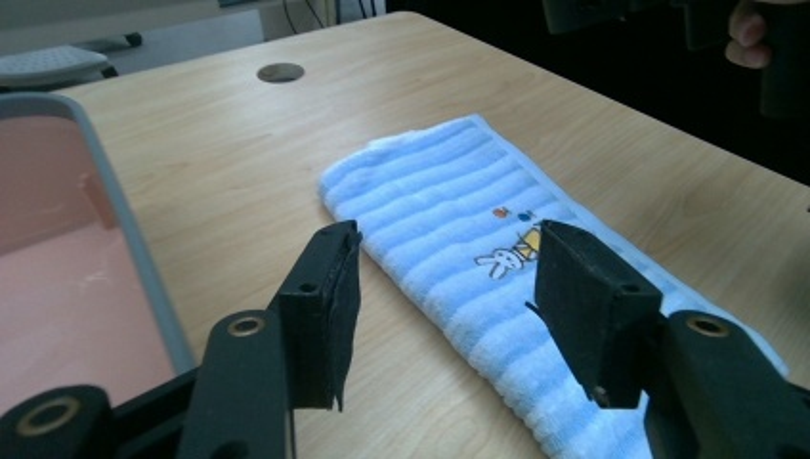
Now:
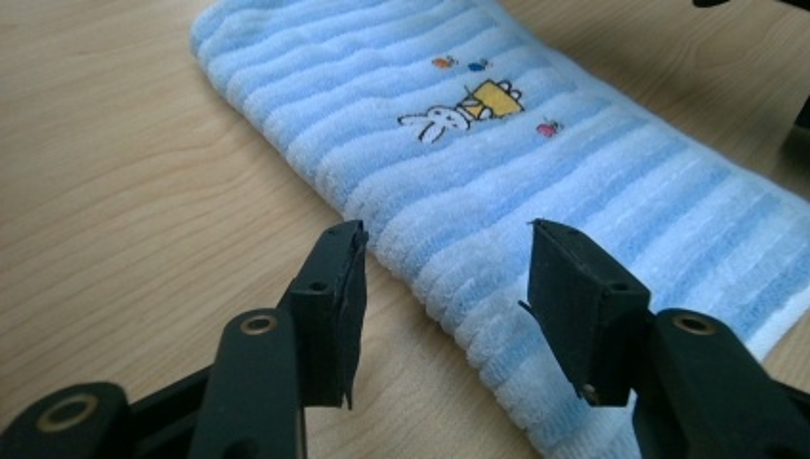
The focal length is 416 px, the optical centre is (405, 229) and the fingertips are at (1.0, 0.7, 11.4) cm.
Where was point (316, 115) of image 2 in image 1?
[420, 255]
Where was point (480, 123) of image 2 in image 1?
[530, 263]
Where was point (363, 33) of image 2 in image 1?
[442, 186]
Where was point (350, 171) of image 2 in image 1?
[451, 301]
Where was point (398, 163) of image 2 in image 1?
[480, 295]
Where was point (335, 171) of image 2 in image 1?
[440, 300]
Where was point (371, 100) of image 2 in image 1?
[456, 245]
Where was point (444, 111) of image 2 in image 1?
[504, 253]
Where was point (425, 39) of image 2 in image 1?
[486, 192]
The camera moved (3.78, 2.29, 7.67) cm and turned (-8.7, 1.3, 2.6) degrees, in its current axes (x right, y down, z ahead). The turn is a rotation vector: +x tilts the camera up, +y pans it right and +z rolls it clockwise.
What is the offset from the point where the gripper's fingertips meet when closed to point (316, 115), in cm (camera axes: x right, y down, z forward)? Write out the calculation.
Same point in image 1: (420, 255)
Lens distortion: small
With the camera's turn undone = (420, 255) rotated by (8.7, -1.3, -2.6) degrees = (410, 191)
Disparity in x = 410 - 316 = 94 px
Pixels from centre = 410 - 405 = 5 px
Depth = (focal length * move right - pixels from centre * move ahead) / disparity = (416 * 3.78 - 5 * 7.67) / 94 = (1572.48 - 38.35) / 94 = 1534.13 / 94 = 16.3 cm
Right of the camera = (x - centre x) * depth / focal length = (316 - 405) * 16.3 / 416 = -3.5 cm
Down from the camera = (y - centre y) * depth / focal length = (115 - 229) * 16.3 / 416 = -4.5 cm
Offset = (right, down, depth) - fingertips = (-3.5, -4.5, 16.3) - (1.0, 0.7, 11.4) = (-4.5, -5.2, 4.9) cm
Between the fingers? no
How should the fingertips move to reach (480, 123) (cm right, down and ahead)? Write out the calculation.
Same point in image 1: (530, 263)
Lens distortion: small
With the camera's turn undone = (530, 263) rotated by (8.7, -1.3, -2.6) degrees = (520, 194)
Disparity in y = 194 - 123 = 71 px
Pixels from centre = 194 - 229 = -35 px
Depth = (focal length * move down - pixels from centre * move ahead) / disparity = (416 * 2.29 - (-35) * 7.67) / 71 = (952.64 - (-268.45)) / 71 = 1221.09 / 71 = 17.2 cm
Right of the camera = (x - centre x) * depth / focal length = (480 - 405) * 17.2 / 416 = 3.1 cm
Down from the camera = (y - centre y) * depth / focal length = (123 - 229) * 17.2 / 416 = -4.4 cm
Offset = (right, down, depth) - fingertips = (3.1, -4.4, 17.2) - (1.0, 0.7, 11.4) = (2.1, -5.1, 5.8) cm
Between the fingers? no
